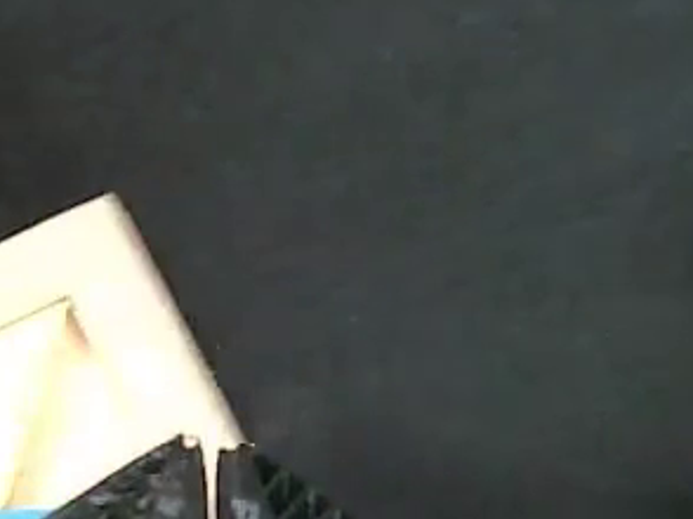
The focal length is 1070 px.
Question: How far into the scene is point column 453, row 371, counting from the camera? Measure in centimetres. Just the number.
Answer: 15.8

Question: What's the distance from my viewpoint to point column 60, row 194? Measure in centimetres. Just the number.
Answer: 14.0

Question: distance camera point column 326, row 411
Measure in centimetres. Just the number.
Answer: 15.5

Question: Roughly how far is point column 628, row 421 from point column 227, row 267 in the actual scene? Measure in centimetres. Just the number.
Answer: 6.6

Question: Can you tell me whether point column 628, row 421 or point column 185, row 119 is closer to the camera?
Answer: point column 185, row 119

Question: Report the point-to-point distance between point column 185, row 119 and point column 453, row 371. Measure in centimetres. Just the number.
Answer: 5.4

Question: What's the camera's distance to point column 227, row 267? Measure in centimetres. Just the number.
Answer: 14.8

